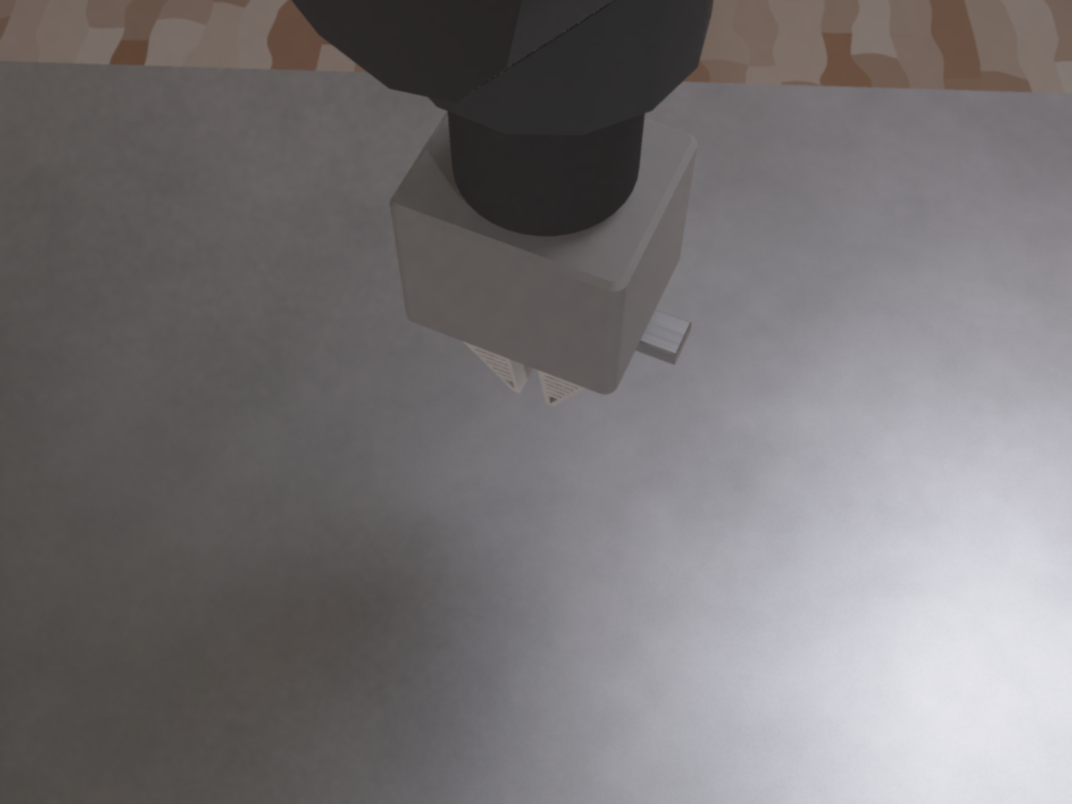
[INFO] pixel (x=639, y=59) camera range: 0.28 meters
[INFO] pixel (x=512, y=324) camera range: 0.37 meters
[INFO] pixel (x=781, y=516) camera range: 0.51 meters
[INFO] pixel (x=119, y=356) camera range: 0.56 meters
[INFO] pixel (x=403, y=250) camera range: 0.37 meters
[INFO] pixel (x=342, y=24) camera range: 0.26 meters
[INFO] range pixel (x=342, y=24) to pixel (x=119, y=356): 0.33 meters
